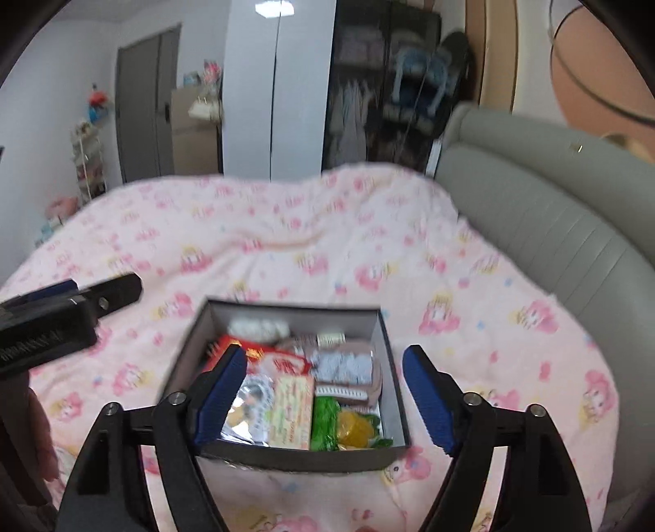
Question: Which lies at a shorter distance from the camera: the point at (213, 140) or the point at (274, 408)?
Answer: The point at (274, 408)

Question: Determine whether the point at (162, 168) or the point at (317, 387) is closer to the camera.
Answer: The point at (317, 387)

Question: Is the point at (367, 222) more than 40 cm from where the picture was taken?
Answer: Yes

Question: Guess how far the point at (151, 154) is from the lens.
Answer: About 192.0 cm

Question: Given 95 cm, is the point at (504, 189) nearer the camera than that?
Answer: Yes

